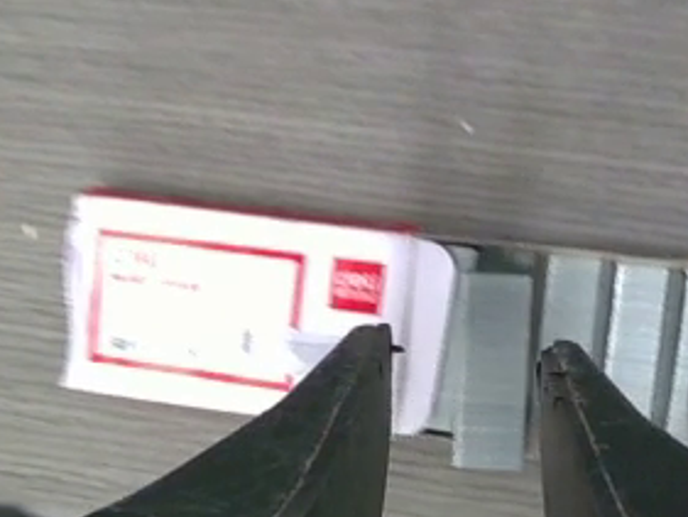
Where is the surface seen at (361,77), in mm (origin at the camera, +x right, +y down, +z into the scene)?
(4, -36, 190)

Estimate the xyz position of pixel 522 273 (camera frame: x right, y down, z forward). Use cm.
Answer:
(3.4, 0.3, 18.0)

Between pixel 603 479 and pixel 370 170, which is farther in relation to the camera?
pixel 370 170

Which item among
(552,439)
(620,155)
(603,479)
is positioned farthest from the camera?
(620,155)

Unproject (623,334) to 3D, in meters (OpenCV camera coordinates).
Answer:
(0.053, 0.014, 0.177)

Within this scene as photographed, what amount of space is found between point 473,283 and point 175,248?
0.192 feet

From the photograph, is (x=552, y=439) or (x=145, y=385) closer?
(x=552, y=439)

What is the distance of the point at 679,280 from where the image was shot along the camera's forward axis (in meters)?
0.176

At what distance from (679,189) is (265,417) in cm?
10.3

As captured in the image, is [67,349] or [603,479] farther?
[67,349]

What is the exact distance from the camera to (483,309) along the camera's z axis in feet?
0.588

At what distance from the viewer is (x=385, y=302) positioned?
182 millimetres

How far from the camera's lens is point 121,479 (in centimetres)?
21.0

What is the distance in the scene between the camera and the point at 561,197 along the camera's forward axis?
0.596ft

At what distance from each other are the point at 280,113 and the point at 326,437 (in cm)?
10.5

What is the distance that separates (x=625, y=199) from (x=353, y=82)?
5.8 centimetres

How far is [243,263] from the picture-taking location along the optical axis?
18.8 cm

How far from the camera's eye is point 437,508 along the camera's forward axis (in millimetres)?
194

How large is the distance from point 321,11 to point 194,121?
0.112 feet

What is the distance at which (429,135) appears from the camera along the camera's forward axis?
18.7 centimetres

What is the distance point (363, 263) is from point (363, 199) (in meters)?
0.015

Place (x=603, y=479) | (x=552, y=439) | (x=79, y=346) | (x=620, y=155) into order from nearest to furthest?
(x=603, y=479) → (x=552, y=439) → (x=620, y=155) → (x=79, y=346)

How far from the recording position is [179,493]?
0.088 meters
